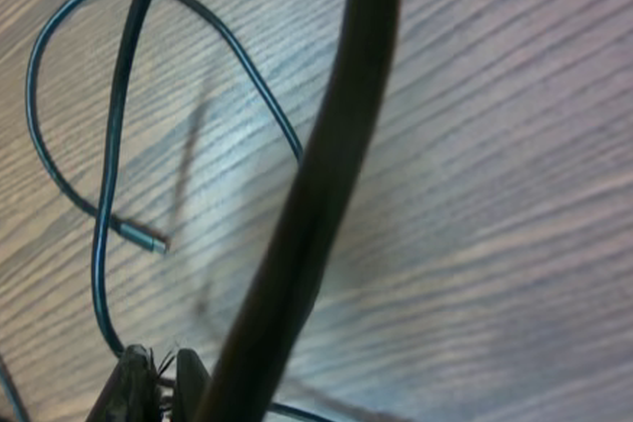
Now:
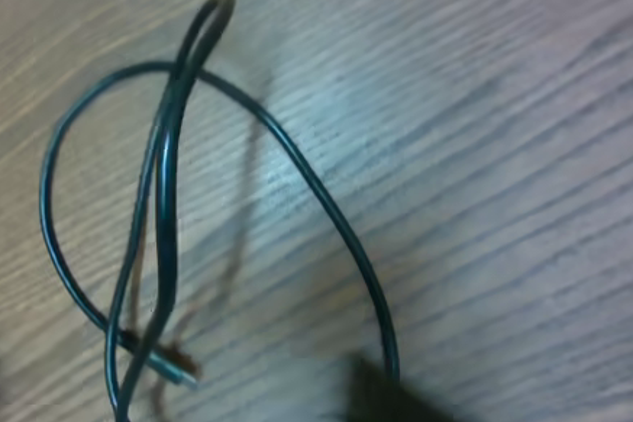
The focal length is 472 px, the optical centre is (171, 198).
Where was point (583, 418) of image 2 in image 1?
[455, 256]
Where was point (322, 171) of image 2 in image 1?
[268, 71]
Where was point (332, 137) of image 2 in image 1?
[277, 41]
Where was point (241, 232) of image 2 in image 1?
[200, 125]
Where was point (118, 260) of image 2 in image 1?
[98, 153]
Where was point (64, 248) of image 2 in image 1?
[49, 144]
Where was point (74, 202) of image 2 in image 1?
[57, 104]
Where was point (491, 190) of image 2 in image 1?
[401, 83]
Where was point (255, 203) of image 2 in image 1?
[212, 101]
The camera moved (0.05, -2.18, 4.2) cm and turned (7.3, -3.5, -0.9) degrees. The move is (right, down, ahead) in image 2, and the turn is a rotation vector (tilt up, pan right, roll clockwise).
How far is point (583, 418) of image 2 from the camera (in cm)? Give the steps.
In image 1: (455, 256)
Lens distortion: small
With the camera's turn undone = (455, 256) rotated by (-7.3, 3.5, 0.9) degrees = (502, 327)
Shift in y = 327 - 418 = -91 px
Pixels from centre = 327 - 198 = 129 px
Depth = (focal length * move down - pixels from centre * move ahead) / shift = (472 * (-2.18) - 129 * 4.2) / (-91) = (-1028.96 - 541.8) / (-91) = -1570.76 / (-91) = 17.3 cm
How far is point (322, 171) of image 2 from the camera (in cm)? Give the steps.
In image 1: (268, 71)
Lens distortion: small
With the camera's turn undone = (268, 71) rotated by (-7.3, 3.5, 0.9) degrees = (297, 134)
Shift in y = 134 - 171 = -37 px
Pixels from centre = 134 - 198 = -64 px
Depth = (focal length * move down - pixels from centre * move ahead) / shift = (472 * (-2.18) - (-64) * 4.2) / (-37) = (-1028.96 - (-268.8)) / (-37) = -760.16 / (-37) = 20.5 cm
